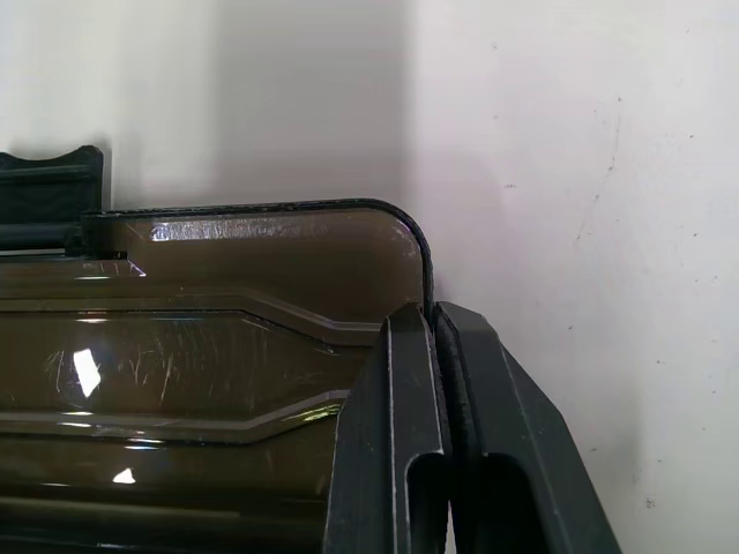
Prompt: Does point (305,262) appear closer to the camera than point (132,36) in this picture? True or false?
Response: True

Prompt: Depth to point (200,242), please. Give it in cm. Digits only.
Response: 10.7

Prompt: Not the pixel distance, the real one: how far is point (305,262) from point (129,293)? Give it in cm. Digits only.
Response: 4.5

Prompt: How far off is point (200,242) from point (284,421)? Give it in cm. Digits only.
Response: 4.6

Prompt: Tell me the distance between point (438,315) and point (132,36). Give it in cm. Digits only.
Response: 11.4

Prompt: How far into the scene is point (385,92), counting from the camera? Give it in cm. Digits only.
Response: 11.5

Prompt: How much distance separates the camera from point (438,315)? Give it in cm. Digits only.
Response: 8.7

